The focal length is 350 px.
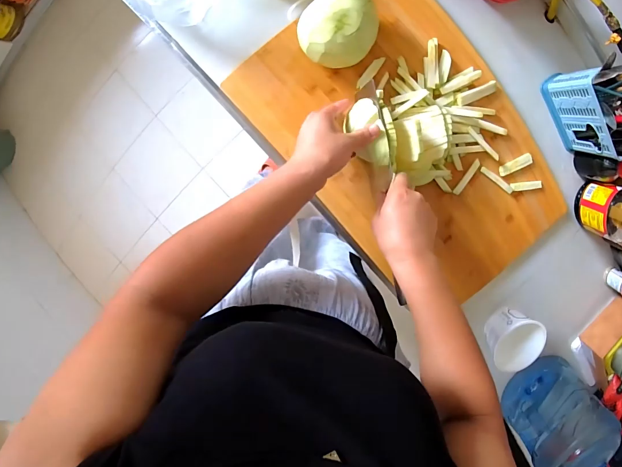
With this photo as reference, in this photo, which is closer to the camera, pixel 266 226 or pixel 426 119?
pixel 266 226

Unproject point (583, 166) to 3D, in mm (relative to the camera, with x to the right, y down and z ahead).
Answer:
(509, -126, 506)

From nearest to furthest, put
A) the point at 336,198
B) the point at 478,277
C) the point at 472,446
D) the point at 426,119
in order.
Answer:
the point at 472,446 → the point at 426,119 → the point at 336,198 → the point at 478,277

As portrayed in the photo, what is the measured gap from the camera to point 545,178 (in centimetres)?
52.3

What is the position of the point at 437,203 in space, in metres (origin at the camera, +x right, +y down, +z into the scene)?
(0.203, -0.047, 0.539)

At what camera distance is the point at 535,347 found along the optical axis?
550 mm

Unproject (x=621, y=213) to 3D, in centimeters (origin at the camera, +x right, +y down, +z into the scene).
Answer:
(53.1, -3.3, 42.5)

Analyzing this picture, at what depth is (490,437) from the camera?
270 mm

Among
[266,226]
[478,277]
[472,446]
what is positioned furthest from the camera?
[478,277]

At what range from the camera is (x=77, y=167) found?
1325 mm

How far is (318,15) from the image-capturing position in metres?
0.40

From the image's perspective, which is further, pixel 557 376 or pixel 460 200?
pixel 557 376

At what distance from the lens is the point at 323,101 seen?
1.634 ft

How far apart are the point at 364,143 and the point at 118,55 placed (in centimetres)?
136.3

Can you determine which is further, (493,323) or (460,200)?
(493,323)

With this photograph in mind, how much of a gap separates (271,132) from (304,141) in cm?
13.7

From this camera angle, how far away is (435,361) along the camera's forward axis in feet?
1.17

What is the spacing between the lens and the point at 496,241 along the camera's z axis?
0.55 metres

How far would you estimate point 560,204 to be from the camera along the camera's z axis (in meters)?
0.54

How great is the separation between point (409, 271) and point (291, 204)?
15.4cm

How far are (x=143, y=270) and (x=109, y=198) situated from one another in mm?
1329

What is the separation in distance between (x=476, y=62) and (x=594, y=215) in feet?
1.14

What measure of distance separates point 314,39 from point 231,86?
0.15 meters
